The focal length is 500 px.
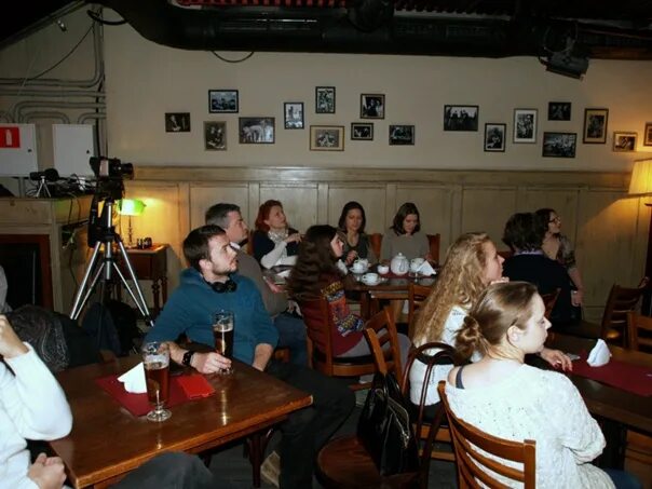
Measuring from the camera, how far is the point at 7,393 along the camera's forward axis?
1381mm

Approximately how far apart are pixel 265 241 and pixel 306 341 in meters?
1.30

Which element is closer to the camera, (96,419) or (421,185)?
(96,419)

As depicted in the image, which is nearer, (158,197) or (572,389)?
(572,389)

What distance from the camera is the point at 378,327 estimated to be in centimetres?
229

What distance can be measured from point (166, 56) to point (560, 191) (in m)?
4.47

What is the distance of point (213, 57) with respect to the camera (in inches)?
206

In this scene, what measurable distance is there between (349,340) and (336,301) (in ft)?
0.77

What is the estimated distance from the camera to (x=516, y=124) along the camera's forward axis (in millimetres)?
5457

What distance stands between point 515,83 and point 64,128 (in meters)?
5.01

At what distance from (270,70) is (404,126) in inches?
60.6

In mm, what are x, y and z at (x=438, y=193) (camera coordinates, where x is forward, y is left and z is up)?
(5480, -1231, 554)

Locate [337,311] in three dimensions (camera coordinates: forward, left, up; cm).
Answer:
(280, -6, -37)

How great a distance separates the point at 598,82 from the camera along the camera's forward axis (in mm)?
5438

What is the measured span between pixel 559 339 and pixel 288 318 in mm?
1663

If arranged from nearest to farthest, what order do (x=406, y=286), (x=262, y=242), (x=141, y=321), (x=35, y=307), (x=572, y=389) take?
(x=572, y=389), (x=35, y=307), (x=406, y=286), (x=262, y=242), (x=141, y=321)

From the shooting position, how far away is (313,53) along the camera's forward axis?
5250 millimetres

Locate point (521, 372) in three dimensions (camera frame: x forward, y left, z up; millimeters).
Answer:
(1416, -553, -362)

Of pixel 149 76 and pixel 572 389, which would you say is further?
pixel 149 76

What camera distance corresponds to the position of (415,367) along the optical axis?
2207mm

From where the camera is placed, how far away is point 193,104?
17.4 ft

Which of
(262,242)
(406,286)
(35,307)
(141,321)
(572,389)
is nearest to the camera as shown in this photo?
(572,389)

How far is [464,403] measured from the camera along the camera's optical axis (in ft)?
4.75
